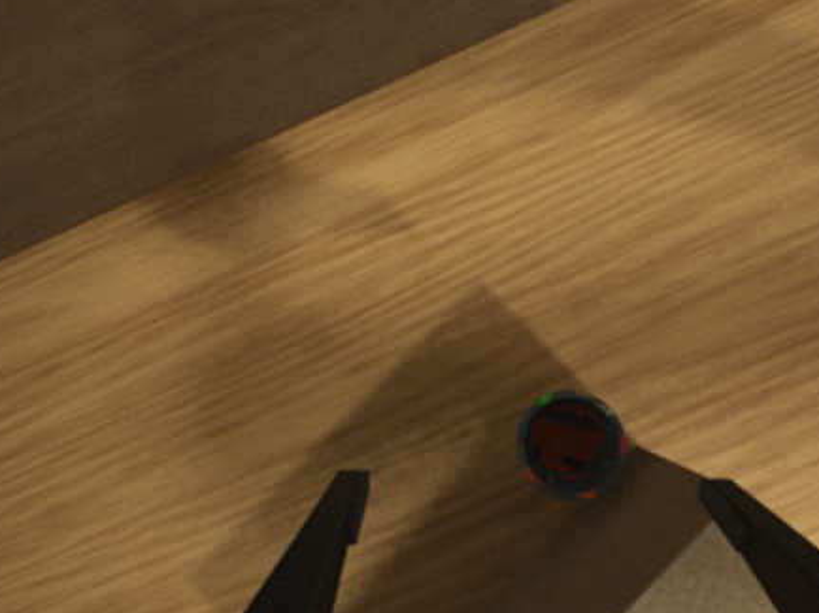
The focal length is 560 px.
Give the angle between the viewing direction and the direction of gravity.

About 15 degrees.

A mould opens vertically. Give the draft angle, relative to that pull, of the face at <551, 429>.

About 89 degrees.

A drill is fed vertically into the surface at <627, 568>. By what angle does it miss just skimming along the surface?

About 0 degrees.

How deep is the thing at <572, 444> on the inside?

About 5.9 cm.

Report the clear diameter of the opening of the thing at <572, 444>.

About 5.0 cm.

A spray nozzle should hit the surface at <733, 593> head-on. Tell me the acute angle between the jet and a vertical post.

About 0 degrees.

